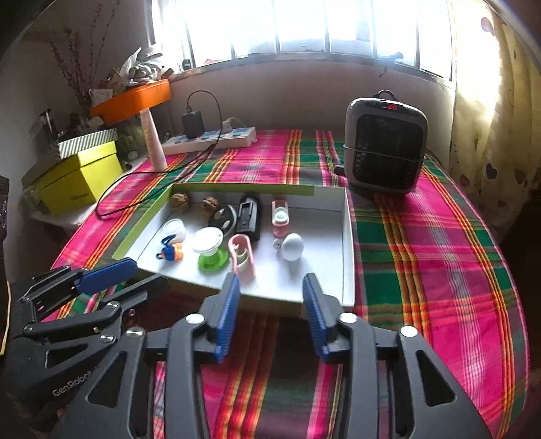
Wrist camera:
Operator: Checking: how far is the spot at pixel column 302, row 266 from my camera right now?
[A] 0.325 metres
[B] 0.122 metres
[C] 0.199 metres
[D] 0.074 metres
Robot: [C] 0.199 metres
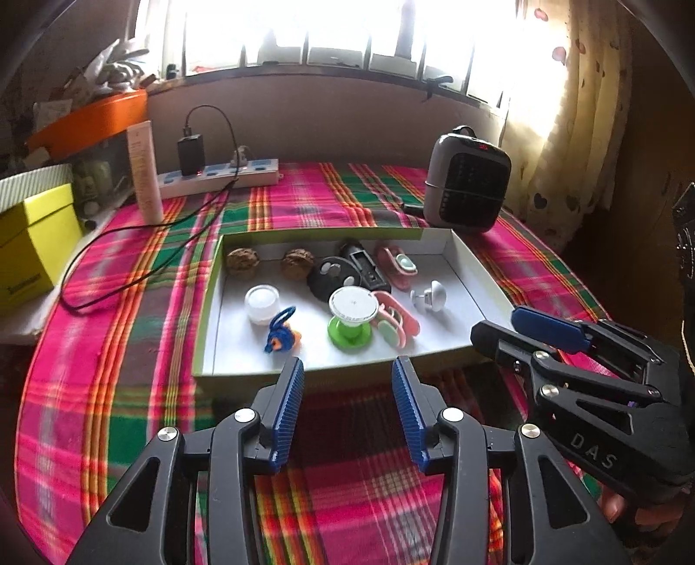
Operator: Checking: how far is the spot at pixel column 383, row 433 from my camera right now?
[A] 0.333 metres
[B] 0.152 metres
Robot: [B] 0.152 metres
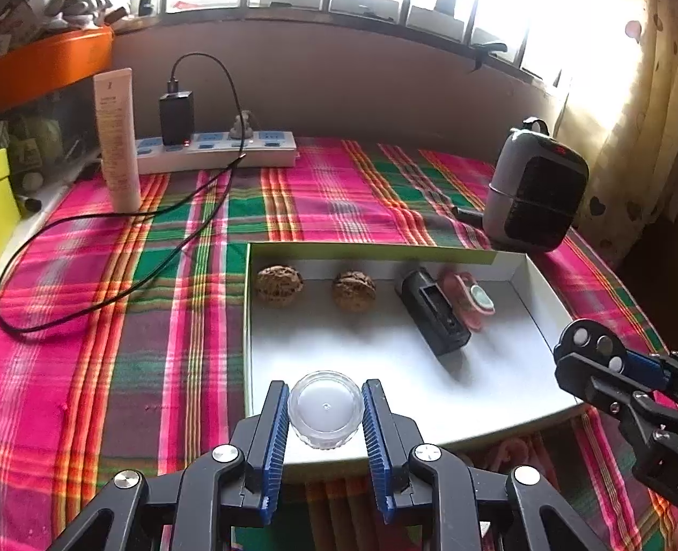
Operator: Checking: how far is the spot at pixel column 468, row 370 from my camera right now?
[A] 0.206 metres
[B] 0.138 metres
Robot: [A] 0.206 metres
